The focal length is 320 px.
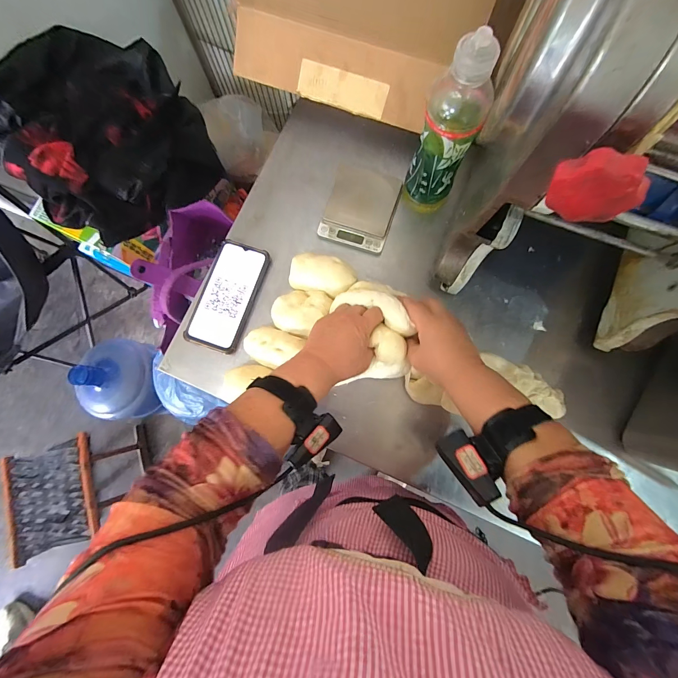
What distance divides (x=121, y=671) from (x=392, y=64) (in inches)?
25.98

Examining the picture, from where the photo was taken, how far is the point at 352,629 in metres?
0.177

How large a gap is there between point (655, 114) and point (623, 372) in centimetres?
45.2

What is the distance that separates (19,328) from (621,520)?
1.268 meters

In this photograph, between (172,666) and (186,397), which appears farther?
(186,397)

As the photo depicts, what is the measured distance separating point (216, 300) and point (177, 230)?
1.007 feet

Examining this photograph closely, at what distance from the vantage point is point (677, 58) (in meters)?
0.146

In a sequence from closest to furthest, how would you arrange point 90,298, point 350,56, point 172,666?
point 172,666
point 350,56
point 90,298

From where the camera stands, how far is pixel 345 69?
481 mm

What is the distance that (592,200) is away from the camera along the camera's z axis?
6.90 inches

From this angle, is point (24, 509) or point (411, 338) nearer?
point (411, 338)

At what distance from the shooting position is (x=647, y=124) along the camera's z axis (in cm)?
16.4

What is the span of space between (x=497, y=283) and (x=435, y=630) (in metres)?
0.435

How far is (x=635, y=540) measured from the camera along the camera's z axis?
0.223 m

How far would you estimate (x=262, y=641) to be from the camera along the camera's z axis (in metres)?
0.181

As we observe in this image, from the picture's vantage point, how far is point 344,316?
0.400 meters

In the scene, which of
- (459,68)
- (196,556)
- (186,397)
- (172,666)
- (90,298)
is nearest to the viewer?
(172,666)

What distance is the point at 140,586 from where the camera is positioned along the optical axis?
20.3 cm

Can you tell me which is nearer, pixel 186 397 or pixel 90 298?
pixel 186 397

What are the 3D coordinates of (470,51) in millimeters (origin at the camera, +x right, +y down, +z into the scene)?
(124, -272, 306)

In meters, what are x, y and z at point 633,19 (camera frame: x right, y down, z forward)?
(0.132, -0.143, 0.144)

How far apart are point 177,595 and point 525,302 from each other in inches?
20.48

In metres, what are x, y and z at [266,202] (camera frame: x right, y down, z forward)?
(-0.118, -0.221, 0.522)
